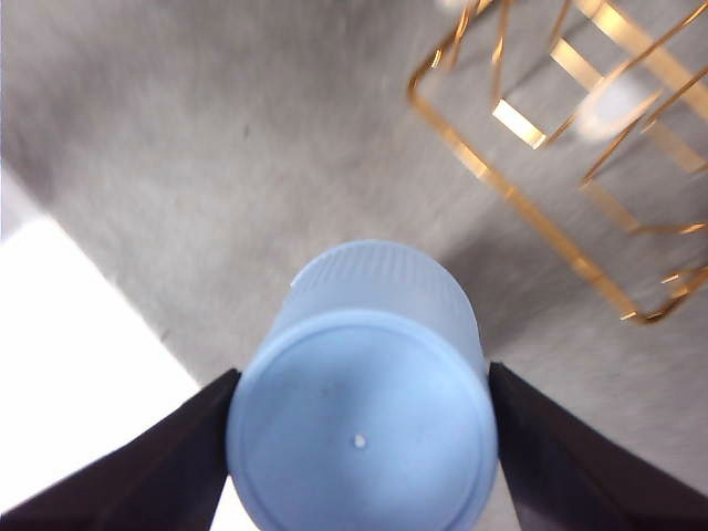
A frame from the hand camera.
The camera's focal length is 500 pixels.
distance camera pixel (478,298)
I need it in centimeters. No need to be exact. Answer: 34
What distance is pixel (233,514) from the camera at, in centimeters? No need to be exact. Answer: 36
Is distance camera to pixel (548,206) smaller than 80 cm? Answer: yes
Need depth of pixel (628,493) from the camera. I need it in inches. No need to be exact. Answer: 3
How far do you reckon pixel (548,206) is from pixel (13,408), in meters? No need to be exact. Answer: 0.42
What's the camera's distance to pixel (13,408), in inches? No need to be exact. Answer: 15
